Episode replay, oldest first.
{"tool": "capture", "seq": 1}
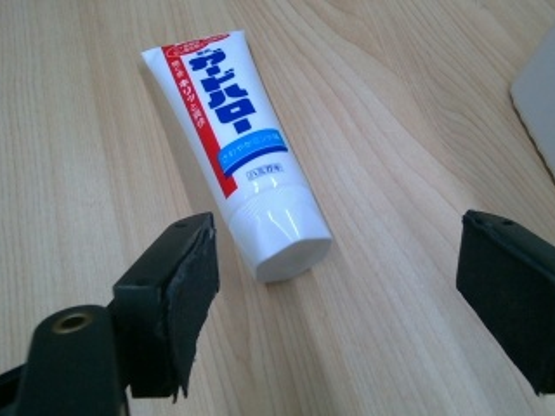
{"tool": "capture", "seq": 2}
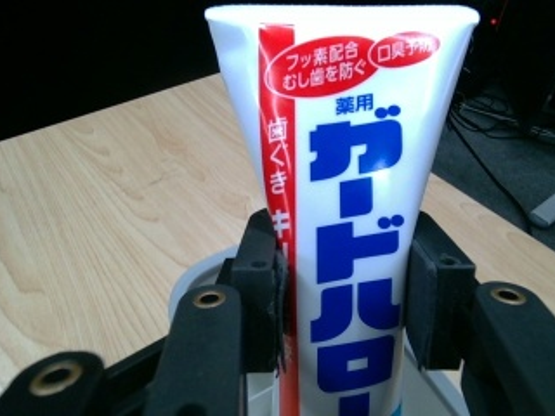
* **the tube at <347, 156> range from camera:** 0.07 m.
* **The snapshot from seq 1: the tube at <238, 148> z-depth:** 0.16 m.
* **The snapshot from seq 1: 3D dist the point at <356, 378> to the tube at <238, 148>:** 0.11 m.
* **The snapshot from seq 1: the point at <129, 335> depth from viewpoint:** 0.07 m.
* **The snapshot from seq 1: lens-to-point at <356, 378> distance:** 0.15 m.
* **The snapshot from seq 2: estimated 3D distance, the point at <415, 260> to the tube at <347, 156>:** 0.03 m.
